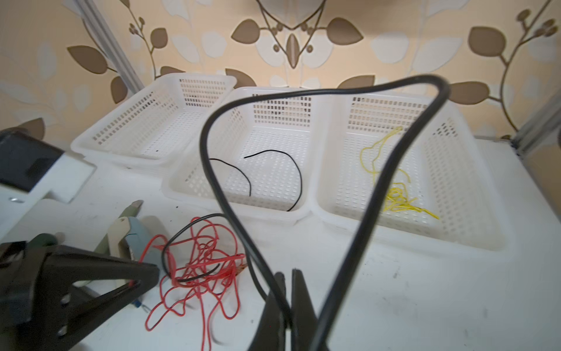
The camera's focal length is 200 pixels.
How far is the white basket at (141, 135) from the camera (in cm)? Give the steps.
Real size: about 35.8 cm
Edge pixels: (111, 162), (226, 75)
Size in the image = sqrt((226 - 111)^2 + (162 - 75)^2) = 144 px
Depth = focal length * real size / size in the image = 200 * 35.8 / 144 = 49.7 cm
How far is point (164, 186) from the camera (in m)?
0.329
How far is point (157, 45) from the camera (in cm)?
60.2
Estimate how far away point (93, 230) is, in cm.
40.6
